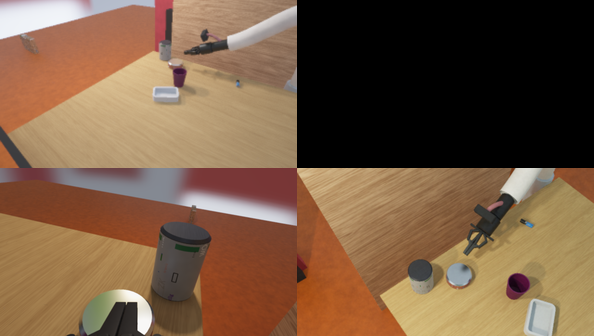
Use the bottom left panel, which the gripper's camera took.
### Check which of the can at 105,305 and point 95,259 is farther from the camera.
point 95,259

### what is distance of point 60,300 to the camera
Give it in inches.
approximately 9.1 inches

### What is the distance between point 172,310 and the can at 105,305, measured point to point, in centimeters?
approximately 10.4 centimeters

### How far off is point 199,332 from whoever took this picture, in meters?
approximately 0.213 meters

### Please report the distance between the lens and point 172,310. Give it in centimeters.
approximately 24.0 centimeters

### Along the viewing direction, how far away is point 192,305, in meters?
approximately 0.254 meters

